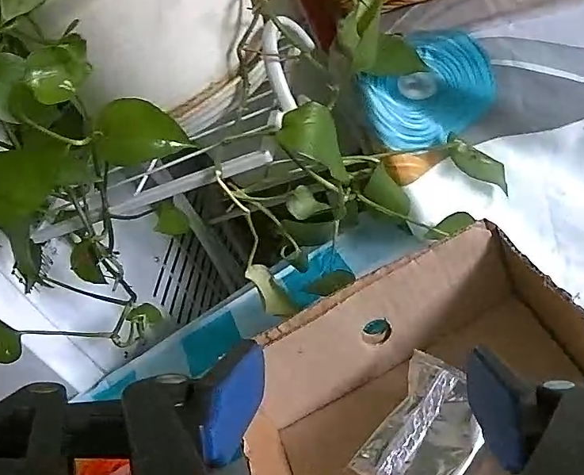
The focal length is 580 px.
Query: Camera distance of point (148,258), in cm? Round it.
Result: 72
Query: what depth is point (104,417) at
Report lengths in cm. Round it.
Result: 9
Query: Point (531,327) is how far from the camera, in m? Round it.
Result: 0.35
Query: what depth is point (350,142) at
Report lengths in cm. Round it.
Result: 46
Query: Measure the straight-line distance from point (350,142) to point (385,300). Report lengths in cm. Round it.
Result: 15
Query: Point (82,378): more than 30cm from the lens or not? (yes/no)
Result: Yes
